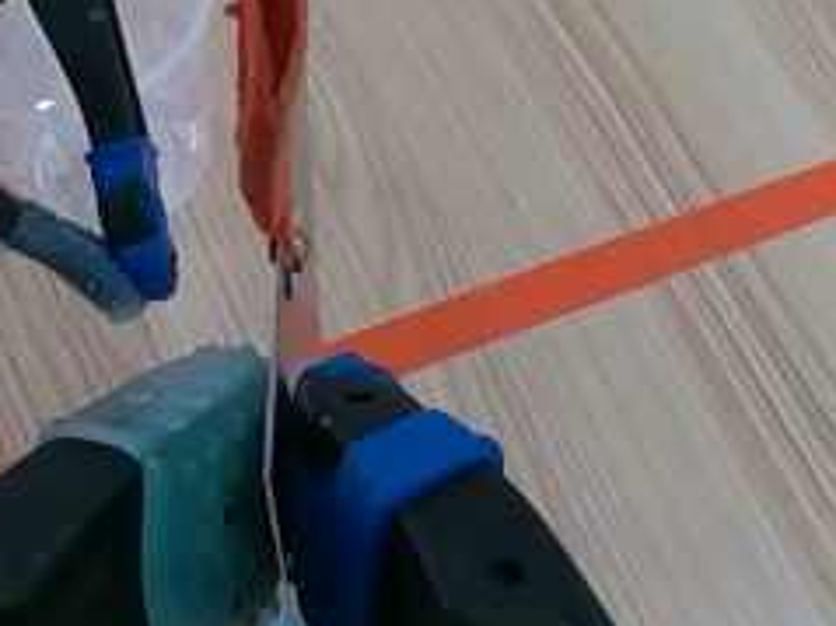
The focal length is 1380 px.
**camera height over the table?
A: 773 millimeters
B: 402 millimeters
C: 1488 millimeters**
B: 402 millimeters

